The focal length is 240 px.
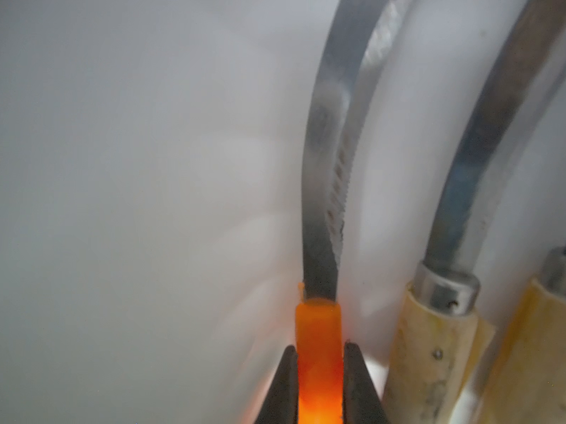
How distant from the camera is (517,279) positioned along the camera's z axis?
0.215 ft

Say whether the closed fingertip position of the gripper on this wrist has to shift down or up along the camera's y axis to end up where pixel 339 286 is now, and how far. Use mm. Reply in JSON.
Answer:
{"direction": "up", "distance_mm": 26}

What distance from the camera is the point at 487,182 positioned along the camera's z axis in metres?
0.056

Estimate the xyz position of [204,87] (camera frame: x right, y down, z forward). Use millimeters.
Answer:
(-25, -37, 81)

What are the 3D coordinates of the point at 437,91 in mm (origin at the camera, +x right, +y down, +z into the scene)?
(41, -30, 60)

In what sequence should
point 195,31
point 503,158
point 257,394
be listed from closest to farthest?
point 503,158 → point 195,31 → point 257,394

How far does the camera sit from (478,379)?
3.06 inches

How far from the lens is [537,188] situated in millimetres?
56

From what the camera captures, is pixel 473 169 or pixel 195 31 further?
pixel 195 31

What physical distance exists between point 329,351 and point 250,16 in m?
0.101

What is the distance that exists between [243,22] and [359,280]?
86mm

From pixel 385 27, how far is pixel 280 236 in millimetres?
66

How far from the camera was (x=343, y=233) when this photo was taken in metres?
0.083

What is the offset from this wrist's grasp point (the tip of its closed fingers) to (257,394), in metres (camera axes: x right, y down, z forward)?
(-0.023, 0.033, 0.026)

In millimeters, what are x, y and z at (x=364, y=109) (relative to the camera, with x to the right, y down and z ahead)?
(22, -25, 61)

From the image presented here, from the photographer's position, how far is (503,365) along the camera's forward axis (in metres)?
0.068

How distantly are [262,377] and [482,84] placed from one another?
5.35 inches

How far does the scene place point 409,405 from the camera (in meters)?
0.074

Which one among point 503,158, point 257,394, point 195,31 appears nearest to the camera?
point 503,158

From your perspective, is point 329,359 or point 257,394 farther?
point 257,394

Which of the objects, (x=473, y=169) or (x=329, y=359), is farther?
(x=329, y=359)

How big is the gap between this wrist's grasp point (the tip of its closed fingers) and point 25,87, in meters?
0.159

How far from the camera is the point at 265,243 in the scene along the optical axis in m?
0.094

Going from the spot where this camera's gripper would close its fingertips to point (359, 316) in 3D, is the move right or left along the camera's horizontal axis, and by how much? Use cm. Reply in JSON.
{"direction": "right", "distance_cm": 2.0}

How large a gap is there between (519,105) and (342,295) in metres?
0.074

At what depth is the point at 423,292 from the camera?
7.0 cm
